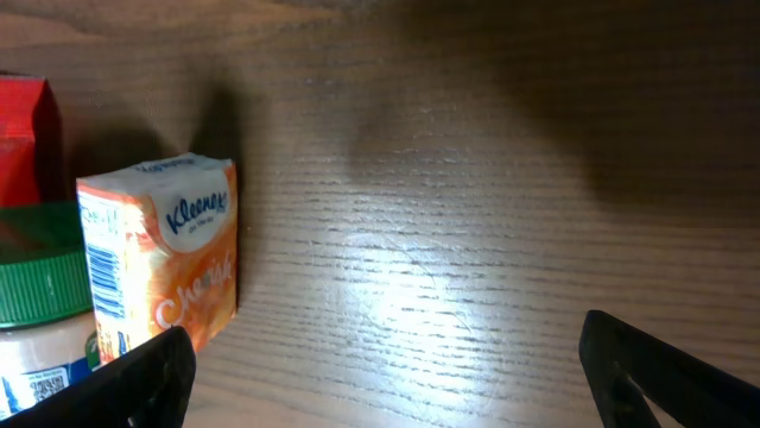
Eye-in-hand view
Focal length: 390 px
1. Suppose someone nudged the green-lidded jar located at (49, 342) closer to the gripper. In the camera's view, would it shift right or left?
right
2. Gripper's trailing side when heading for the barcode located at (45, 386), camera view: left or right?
right
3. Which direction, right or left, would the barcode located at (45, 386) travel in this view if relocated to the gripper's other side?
right
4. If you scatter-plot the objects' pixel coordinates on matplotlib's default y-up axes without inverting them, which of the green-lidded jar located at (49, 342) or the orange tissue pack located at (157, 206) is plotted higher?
the green-lidded jar
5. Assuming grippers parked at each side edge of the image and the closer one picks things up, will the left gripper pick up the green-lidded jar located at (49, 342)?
yes
